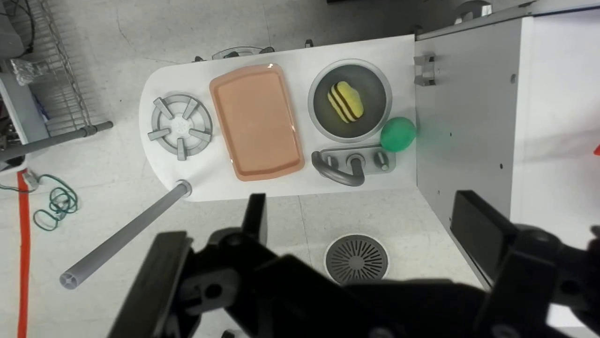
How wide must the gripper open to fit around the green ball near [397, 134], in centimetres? 6.1 centimetres
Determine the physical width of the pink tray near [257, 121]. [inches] 6.0 inches
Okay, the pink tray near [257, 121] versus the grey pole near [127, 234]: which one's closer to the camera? the grey pole
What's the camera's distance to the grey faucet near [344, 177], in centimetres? 56.8 centimetres
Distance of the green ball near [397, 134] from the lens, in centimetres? 64.6 centimetres
